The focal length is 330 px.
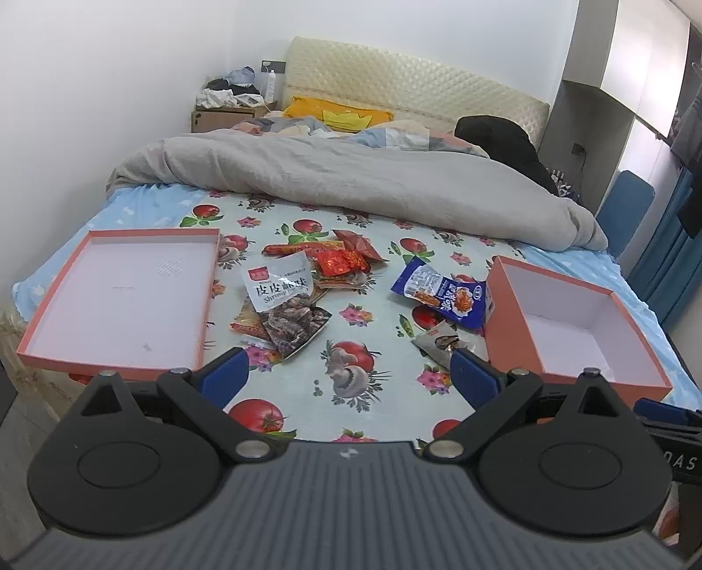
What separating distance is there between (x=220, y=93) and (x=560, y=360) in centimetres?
208.1

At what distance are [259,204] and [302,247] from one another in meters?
0.253

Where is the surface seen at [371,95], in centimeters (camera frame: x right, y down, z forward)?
(13.2, -117.1, 191.1)

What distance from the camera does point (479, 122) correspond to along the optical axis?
1.384 metres

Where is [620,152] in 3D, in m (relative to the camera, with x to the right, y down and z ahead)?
(1.790, -0.815, 1.514)

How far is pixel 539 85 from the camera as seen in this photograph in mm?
1771

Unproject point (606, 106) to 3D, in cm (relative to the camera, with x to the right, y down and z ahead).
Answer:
(178.1, -117.8, 153.4)

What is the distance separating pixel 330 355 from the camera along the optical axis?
18.63 inches

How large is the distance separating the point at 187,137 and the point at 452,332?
34.94 inches

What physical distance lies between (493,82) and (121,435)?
240.3cm

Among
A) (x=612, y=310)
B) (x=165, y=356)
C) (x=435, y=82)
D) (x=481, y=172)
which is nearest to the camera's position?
(x=165, y=356)

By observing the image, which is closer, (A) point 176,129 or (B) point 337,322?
(B) point 337,322

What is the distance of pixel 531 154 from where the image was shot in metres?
1.284

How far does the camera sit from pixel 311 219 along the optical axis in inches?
31.74

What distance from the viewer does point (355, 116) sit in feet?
5.662

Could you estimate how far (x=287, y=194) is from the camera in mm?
832

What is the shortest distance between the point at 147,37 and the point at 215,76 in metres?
0.841

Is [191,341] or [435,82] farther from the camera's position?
[435,82]

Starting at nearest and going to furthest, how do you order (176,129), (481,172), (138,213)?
(138,213), (481,172), (176,129)

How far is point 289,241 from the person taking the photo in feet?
2.321

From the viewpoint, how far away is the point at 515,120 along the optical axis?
6.225ft

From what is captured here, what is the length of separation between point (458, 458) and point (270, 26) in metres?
2.505

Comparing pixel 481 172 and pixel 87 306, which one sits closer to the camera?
pixel 87 306
